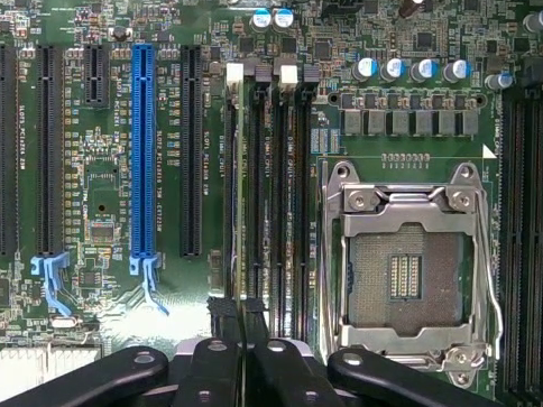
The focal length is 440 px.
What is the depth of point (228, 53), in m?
0.20
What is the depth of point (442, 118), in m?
0.19
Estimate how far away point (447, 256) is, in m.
0.20
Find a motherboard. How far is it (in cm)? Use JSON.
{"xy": [134, 141], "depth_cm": 18.8}
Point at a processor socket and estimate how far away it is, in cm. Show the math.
Pixel: (407, 289)
Edge pixels: (319, 273), (490, 274)
Size in the image = sqrt((490 - 319)^2 + (274 - 273)^2) = 171 px
Actual size ≈ 7.8 cm
Depth = focal length * actual size / size in the image = 440 * 7.8 / 171 = 20.1 cm
